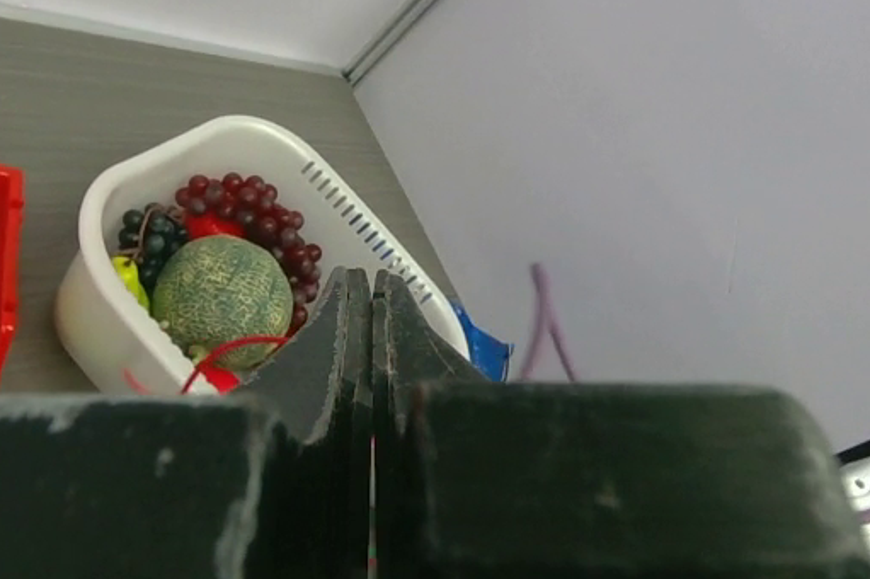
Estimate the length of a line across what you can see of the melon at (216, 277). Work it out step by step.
Actual span ≈ 9.0 cm
Edges: (208, 237), (230, 340)
Apparent span = √((230 - 208)² + (340 - 237)²) = 105 px
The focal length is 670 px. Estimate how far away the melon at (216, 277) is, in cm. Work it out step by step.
Distance from the camera = focal length · actual span / apparent span = 670 · 9.0 / 105 = 57.4 cm
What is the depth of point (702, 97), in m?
0.789
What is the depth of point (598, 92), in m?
0.872
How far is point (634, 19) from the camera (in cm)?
84.1
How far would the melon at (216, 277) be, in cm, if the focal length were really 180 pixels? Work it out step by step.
Distance from the camera = focal length · actual span / apparent span = 180 · 9.0 / 105 = 15.4 cm
